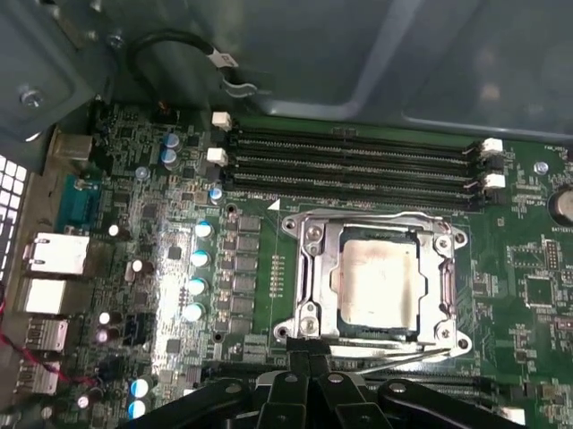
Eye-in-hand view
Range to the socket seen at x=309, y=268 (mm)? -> Approx. 185 mm.
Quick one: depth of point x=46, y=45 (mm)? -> Approx. 121 mm.
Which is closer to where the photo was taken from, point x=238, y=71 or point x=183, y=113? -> Point x=238, y=71.
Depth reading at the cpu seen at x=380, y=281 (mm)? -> Approx. 183 mm.
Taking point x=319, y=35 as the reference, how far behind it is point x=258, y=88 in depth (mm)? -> Approx. 40 mm.
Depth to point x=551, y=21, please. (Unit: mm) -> Approx. 129 mm.
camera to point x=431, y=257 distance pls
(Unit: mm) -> Approx. 189 mm.
